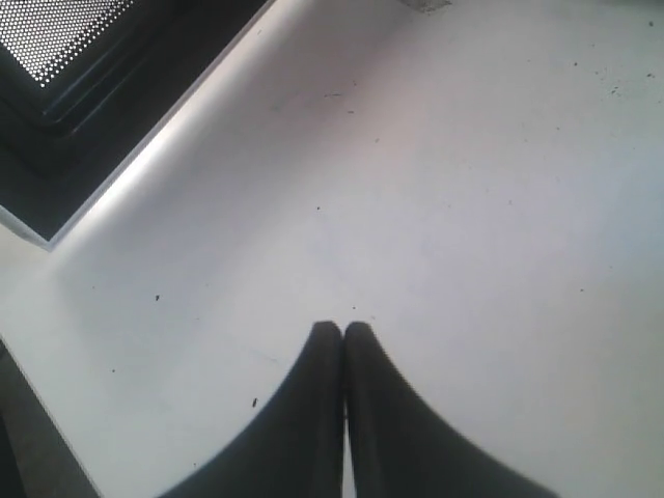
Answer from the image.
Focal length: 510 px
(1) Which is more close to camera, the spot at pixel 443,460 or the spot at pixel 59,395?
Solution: the spot at pixel 443,460
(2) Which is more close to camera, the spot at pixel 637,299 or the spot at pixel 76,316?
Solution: the spot at pixel 637,299
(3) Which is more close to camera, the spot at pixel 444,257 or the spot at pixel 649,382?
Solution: the spot at pixel 649,382
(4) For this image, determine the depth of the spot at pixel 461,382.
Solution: 21.5 centimetres
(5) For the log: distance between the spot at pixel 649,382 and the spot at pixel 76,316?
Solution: 28.6 centimetres
